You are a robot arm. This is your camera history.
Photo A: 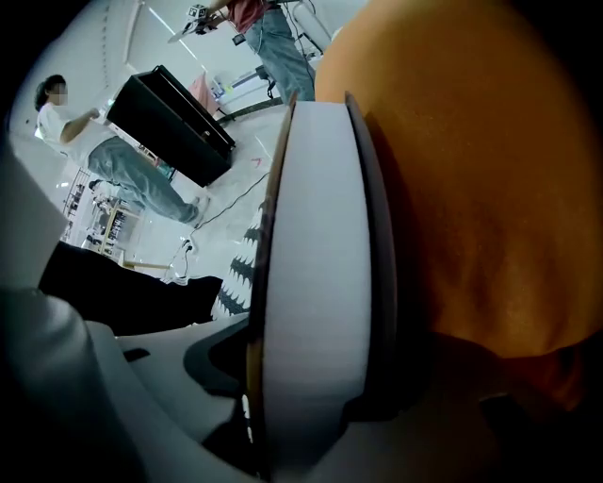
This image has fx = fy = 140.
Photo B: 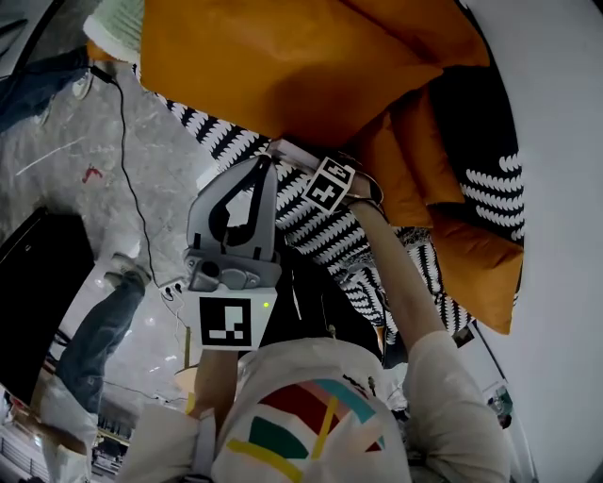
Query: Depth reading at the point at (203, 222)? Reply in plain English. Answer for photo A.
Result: The point at (203, 222) has a depth from the camera of 35 inches.
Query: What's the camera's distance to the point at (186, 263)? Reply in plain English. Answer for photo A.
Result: The point at (186, 263) is at a depth of 33 inches.
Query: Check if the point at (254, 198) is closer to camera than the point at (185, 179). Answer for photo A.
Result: Yes.
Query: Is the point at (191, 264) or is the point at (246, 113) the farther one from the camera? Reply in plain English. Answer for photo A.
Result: Given the point at (191, 264) and the point at (246, 113), the farther one from the lens is the point at (246, 113).
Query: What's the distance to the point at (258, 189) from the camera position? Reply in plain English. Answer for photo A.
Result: From the lens, the point at (258, 189) is about 31 inches away.
